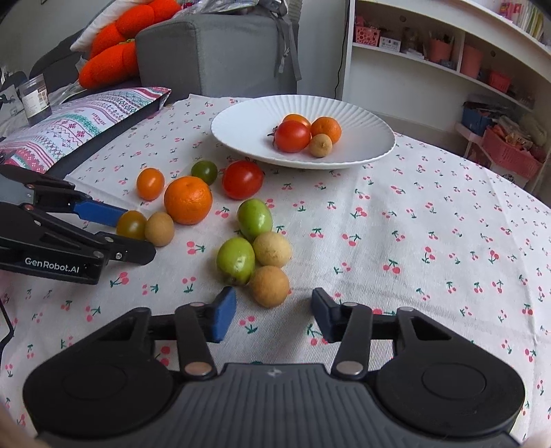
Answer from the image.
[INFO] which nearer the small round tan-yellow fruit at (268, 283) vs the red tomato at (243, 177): small round tan-yellow fruit
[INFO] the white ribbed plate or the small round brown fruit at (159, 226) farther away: white ribbed plate
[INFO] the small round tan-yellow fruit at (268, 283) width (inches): 0.9
